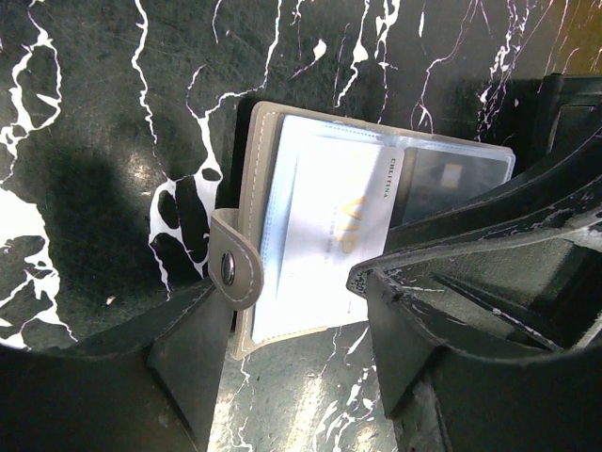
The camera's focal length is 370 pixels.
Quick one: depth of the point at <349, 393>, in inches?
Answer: About 8.8 in
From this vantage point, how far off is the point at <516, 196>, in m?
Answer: About 0.153 m
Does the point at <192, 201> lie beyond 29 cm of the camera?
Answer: No
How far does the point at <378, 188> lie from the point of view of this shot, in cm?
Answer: About 16.5 cm
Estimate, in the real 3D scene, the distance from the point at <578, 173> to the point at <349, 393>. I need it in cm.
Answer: About 16.7 cm
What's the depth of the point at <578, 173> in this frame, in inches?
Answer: About 5.6 in
